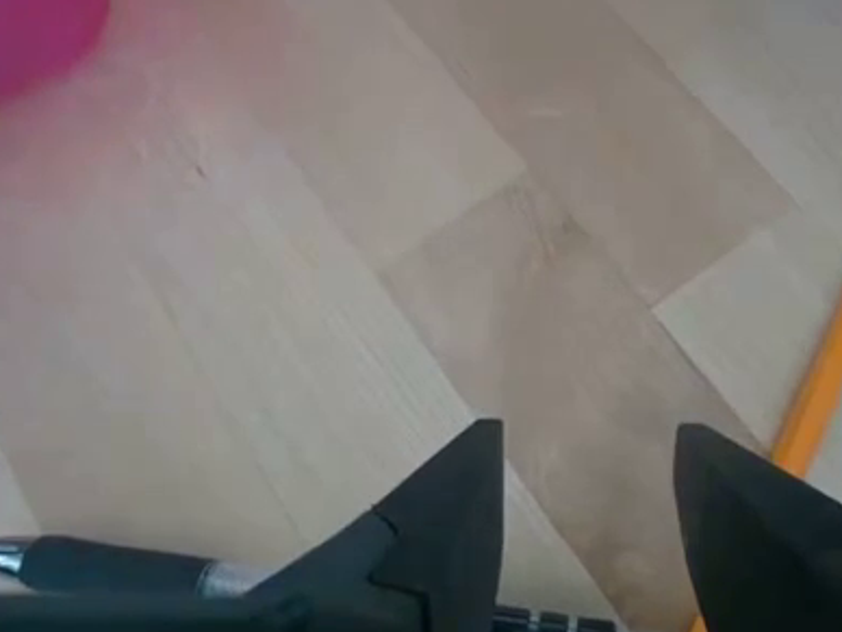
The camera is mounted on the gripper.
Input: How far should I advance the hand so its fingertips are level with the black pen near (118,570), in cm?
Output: around 2.1 cm
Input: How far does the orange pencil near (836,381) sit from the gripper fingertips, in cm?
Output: around 7.4 cm
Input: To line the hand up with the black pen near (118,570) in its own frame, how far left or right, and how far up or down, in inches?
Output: 3.7 in left, 1.5 in down
